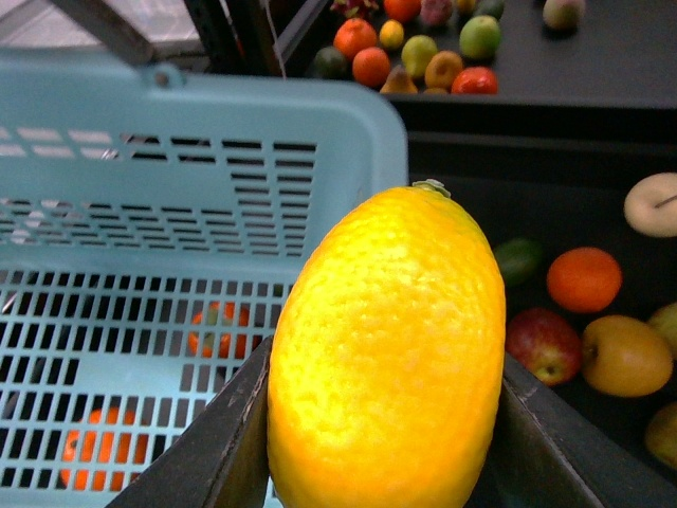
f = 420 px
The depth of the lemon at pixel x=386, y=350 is 7.1 centimetres.
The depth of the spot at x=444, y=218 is 8.5 centimetres.
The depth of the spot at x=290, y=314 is 8.1 centimetres.
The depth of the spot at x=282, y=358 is 7.7 centimetres.
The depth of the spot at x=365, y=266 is 7.7 centimetres.
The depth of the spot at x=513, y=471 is 7.6 centimetres.
